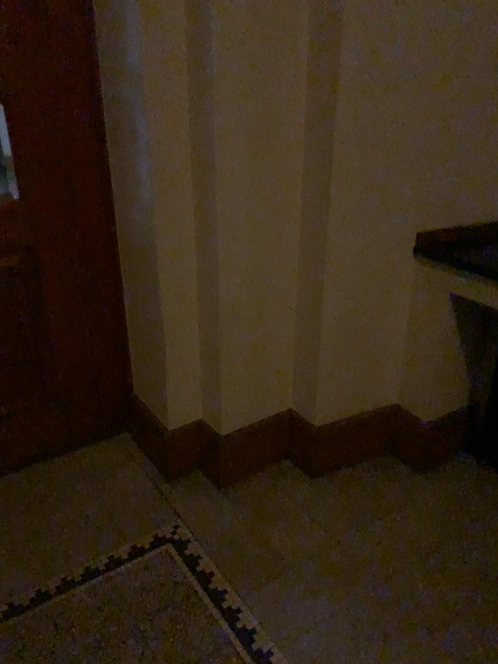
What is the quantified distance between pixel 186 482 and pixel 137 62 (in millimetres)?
1536

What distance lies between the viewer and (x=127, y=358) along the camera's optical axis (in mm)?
2289

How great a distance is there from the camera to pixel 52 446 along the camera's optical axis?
91.1 inches

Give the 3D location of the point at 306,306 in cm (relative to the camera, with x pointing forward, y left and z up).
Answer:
(209, -22, 7)

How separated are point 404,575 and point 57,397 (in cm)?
147

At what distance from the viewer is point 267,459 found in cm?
226

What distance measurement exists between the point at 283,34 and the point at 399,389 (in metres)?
1.38

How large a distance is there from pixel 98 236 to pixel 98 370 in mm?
580

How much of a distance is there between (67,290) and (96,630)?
117cm

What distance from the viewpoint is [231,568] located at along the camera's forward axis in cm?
181

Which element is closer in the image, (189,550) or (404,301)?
(189,550)

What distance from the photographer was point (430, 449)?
2256mm

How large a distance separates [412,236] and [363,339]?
43cm

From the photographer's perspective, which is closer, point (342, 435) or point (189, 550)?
point (189, 550)

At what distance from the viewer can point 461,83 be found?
1.84 m

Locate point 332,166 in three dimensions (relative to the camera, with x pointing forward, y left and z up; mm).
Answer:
(1746, -268, 505)

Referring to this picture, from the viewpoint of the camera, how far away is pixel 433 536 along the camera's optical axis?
6.37 feet

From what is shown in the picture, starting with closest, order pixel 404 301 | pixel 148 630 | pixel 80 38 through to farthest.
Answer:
1. pixel 148 630
2. pixel 80 38
3. pixel 404 301

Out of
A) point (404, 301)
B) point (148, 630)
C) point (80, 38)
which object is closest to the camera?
point (148, 630)

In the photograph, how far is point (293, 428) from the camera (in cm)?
227

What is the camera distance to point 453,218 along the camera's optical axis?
6.77 ft

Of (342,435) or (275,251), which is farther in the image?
(342,435)

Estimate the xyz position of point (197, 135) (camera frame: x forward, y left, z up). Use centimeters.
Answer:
(169, 16, 58)
